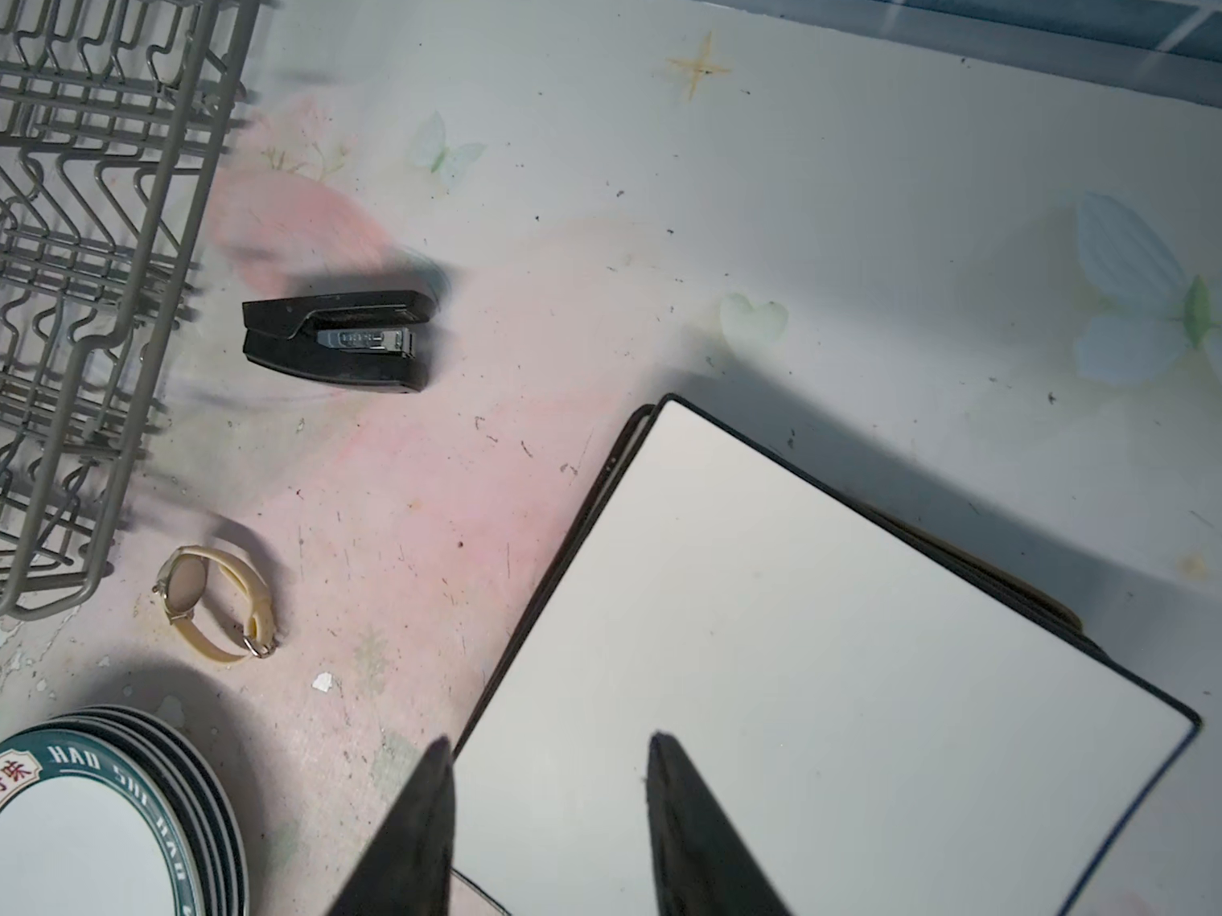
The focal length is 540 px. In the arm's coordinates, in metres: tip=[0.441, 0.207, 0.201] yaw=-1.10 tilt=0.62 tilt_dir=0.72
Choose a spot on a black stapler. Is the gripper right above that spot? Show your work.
Black stapler: at (337, 342)
Spot straight below the gripper: (601, 621)
Error right in the image ≈ -0.141 m
Error up in the image ≈ 0.130 m
Image right, in the arm's axes = (cos(yaw), sin(yaw)) = (cos(-1.10), sin(-1.10)) = (0.454, -0.891)
Image up, in the arm's axes = (-sin(yaw), cos(yaw)) = (0.891, 0.454)
Move = error right × image right + error up × image up = -0.141 × (0.454, -0.891) + 0.130 × (0.891, 0.454) = (0.052, 0.185) m
Goal = tip + move = (0.441, 0.207) + (0.052, 0.185) = (0.493, 0.392) m
Distance to move = √(0.052² + 0.185²) = 0.192 m
Lined up (within 0.02 m)? 0.192 ≥ 0.02, so no
